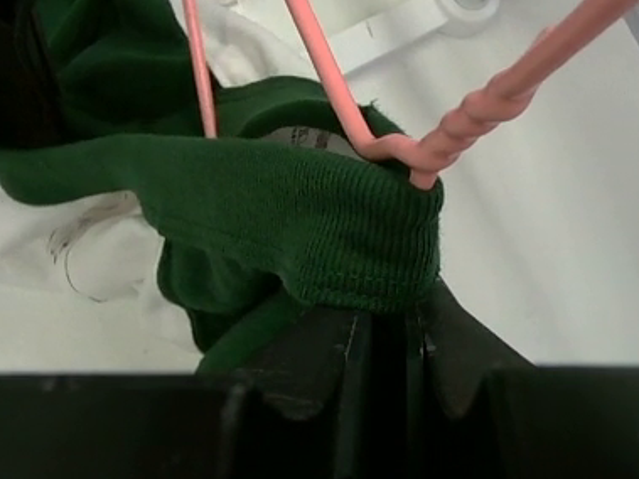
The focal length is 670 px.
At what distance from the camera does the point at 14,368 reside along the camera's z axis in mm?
419

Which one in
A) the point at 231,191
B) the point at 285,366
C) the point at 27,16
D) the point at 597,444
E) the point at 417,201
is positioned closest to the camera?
the point at 597,444

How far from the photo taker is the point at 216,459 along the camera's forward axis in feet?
0.129

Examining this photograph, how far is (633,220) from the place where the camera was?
1.778 ft

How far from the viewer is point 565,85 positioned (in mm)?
535

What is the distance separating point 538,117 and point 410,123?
0.380 ft

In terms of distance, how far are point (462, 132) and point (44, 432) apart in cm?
7.8

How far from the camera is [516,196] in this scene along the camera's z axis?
0.514 m

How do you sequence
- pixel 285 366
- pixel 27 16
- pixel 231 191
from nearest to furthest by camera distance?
1. pixel 285 366
2. pixel 231 191
3. pixel 27 16

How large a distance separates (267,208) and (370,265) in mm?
25

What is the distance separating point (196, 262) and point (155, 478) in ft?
0.434

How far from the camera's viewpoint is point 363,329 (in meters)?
0.102

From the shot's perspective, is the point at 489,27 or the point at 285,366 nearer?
the point at 285,366

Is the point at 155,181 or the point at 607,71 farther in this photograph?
the point at 607,71

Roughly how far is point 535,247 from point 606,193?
0.086 metres

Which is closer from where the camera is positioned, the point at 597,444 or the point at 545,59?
the point at 597,444

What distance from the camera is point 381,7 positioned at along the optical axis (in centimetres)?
49.5

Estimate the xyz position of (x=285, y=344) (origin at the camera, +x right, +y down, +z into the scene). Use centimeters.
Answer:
(-0.4, 1.4, 9.4)

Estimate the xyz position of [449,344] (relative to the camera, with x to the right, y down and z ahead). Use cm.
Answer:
(1.8, 1.4, 9.0)

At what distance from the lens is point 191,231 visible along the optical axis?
14.5cm

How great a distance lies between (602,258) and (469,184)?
13.4cm

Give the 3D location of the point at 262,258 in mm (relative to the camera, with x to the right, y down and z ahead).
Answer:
(-10, 3, 128)

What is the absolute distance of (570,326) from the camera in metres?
0.518
